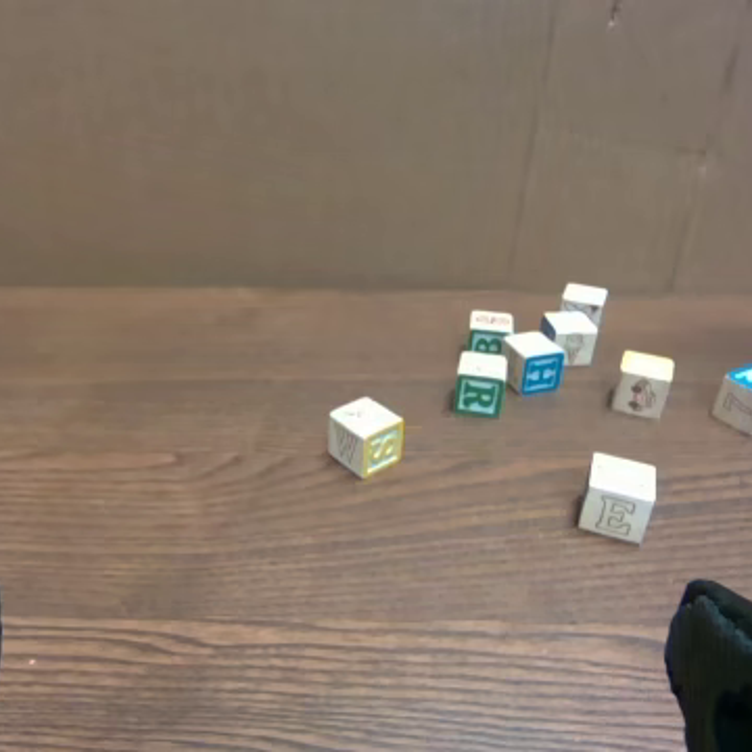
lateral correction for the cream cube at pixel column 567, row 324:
Right
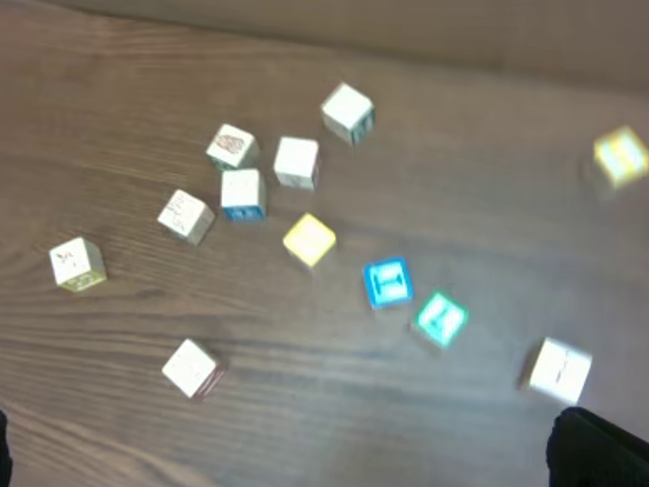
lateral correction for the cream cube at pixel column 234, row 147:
Left
